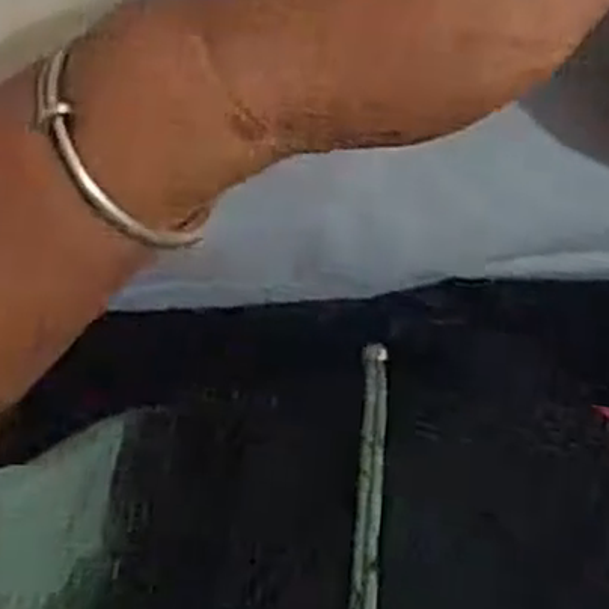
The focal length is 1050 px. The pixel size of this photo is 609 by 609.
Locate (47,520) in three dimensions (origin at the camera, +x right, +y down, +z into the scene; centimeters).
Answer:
(-5.9, 4.9, 24.8)

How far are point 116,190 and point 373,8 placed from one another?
72 mm

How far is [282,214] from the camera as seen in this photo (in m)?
0.305

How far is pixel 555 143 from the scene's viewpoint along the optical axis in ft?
0.960

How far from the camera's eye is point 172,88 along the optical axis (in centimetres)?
22.4

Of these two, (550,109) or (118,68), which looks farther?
(550,109)

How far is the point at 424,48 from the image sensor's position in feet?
0.670

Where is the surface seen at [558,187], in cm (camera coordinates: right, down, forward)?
(7.3, -3.4, 29.8)

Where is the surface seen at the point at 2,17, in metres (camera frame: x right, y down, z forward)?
(-0.095, -0.090, 0.318)

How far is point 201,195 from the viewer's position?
0.790 ft

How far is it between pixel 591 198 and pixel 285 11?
0.399ft

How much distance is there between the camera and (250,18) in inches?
8.64

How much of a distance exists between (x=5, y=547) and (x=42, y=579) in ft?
0.043

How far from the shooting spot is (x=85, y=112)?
233mm

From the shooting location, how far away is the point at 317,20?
0.697 ft

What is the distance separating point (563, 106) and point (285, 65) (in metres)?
0.104

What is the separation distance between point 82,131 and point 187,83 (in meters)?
0.028

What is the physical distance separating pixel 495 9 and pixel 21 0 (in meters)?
0.173

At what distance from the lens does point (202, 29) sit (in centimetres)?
22.5
